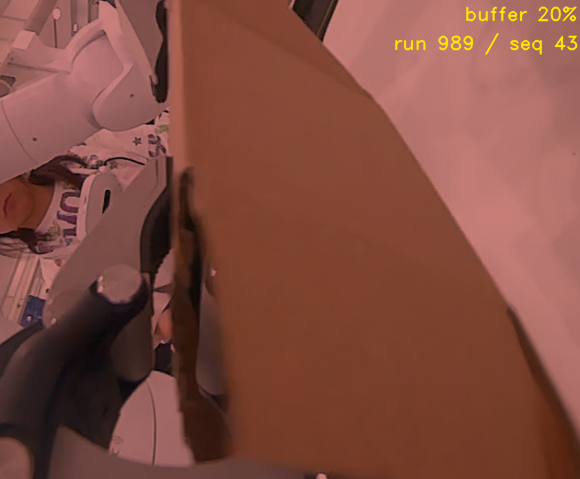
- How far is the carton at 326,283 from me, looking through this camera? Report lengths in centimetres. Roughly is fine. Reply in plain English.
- Close to 8 cm.
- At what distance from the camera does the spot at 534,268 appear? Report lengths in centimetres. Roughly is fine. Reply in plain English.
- Its depth is about 26 cm.
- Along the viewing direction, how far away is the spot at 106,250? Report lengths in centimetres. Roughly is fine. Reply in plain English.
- About 9 cm.
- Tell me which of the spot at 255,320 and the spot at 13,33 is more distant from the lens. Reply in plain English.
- The spot at 13,33 sits farther back.
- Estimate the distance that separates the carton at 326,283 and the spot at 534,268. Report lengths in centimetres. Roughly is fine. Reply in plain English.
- Somewhere around 22 cm.
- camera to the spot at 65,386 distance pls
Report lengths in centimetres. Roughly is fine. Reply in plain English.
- That's 7 cm.
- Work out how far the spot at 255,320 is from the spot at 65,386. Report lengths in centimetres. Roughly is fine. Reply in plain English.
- About 3 cm, straight-line.
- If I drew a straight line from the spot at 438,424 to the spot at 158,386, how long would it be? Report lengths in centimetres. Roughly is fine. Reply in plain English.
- I get 48 cm.
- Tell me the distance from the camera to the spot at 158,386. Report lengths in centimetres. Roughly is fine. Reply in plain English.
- Estimated at 51 cm.
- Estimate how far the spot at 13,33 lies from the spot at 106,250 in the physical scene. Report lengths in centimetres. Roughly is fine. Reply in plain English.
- My estimate is 611 cm.
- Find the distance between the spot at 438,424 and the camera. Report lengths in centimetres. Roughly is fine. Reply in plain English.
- Around 8 cm.
